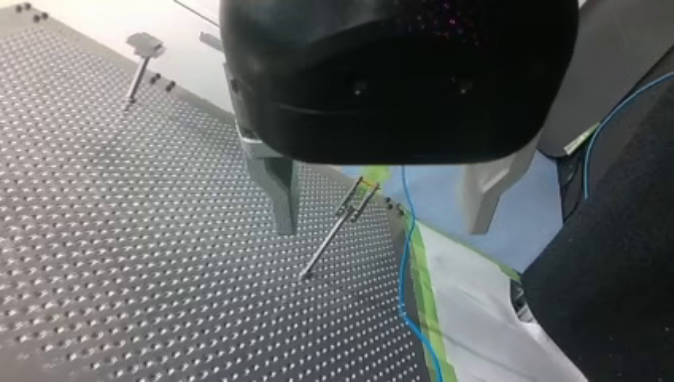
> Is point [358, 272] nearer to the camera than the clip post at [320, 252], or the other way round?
clip post at [320, 252]
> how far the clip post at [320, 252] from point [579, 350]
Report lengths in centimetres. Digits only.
60.7
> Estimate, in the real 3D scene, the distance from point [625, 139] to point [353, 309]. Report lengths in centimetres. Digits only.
102.7
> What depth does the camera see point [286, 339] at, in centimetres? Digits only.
55.2
